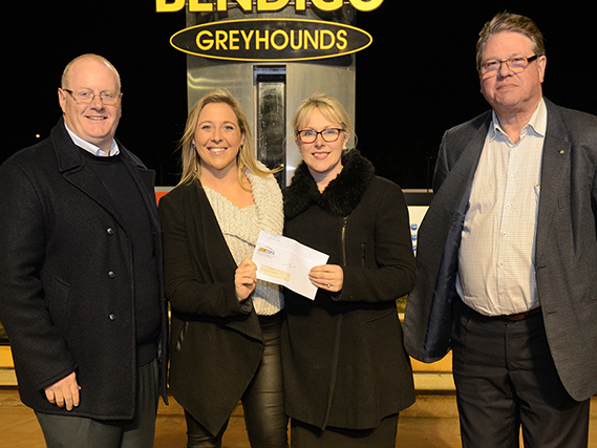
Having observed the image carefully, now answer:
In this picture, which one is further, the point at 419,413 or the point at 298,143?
the point at 419,413

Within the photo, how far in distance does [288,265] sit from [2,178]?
1.08m

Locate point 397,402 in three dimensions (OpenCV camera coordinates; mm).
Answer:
(423, 765, 2258)

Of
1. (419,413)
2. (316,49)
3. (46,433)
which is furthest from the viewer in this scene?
(316,49)

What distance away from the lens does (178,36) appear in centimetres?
593

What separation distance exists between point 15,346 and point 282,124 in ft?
15.3

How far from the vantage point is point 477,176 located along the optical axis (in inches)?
91.4

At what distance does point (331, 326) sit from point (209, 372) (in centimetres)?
55

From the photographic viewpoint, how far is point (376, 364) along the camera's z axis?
223cm

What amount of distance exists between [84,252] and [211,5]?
4693mm

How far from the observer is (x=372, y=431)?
7.40 ft

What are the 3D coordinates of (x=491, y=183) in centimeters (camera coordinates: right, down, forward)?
(83, -18, 227)

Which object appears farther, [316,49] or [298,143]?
[316,49]

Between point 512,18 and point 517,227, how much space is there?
0.86 meters

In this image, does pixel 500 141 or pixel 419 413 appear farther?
pixel 419 413

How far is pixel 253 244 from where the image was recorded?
91.8 inches

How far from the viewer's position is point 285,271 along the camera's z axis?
6.93 ft

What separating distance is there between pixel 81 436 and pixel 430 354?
1.52 metres

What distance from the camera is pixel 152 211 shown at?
7.32 ft

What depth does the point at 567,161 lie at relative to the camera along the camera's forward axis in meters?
2.11

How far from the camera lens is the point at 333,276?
2101 millimetres

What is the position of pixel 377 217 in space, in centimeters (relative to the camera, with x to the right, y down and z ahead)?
(33, -3, 224)

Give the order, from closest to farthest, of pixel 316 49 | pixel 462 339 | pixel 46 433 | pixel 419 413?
pixel 46 433
pixel 462 339
pixel 419 413
pixel 316 49
